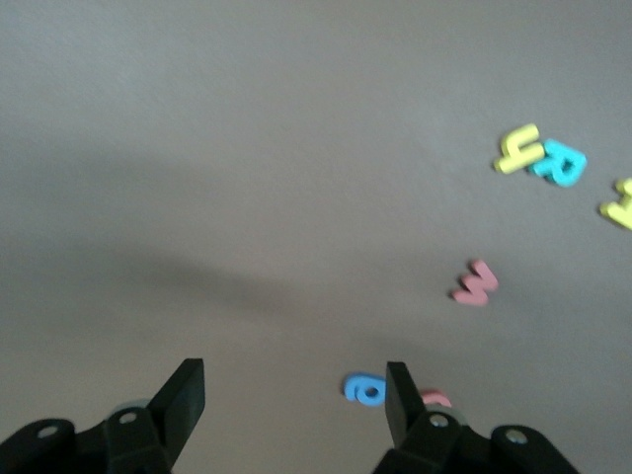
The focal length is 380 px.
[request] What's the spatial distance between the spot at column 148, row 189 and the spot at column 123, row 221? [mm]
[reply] approximately 31 mm
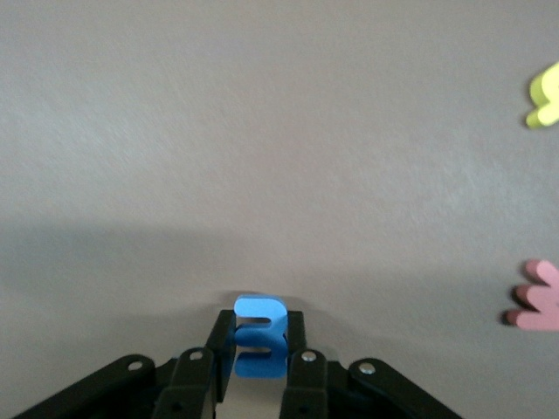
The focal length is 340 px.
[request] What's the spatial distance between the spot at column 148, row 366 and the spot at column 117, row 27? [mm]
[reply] approximately 166 mm
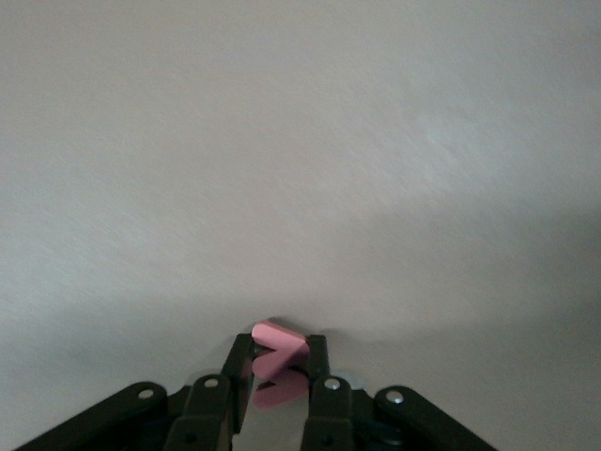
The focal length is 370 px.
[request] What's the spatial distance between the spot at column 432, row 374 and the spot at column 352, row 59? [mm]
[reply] approximately 148 mm
